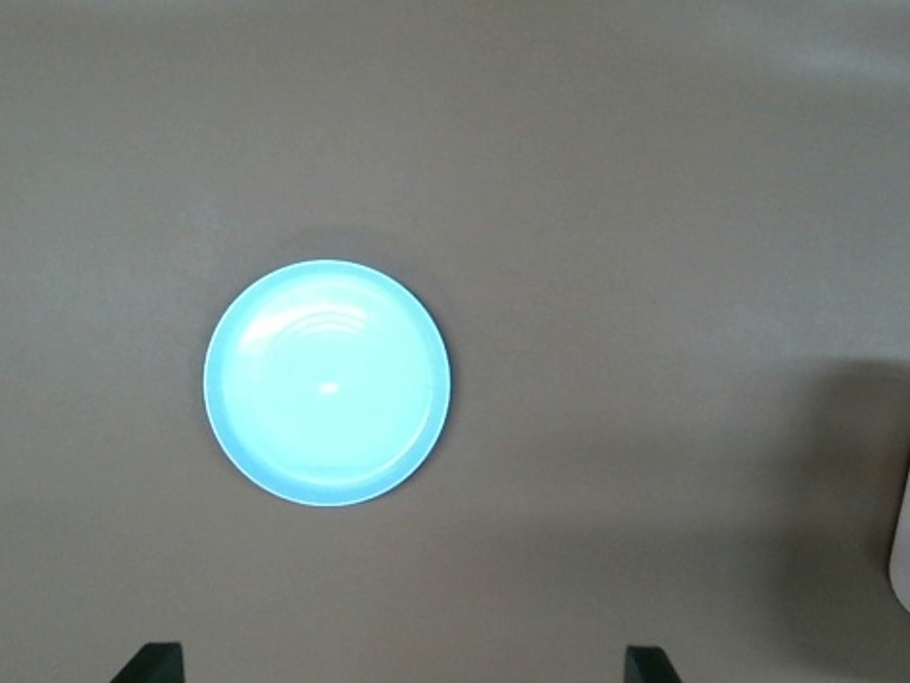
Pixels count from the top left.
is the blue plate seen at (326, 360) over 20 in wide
nope
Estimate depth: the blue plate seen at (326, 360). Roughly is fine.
0.57 m.
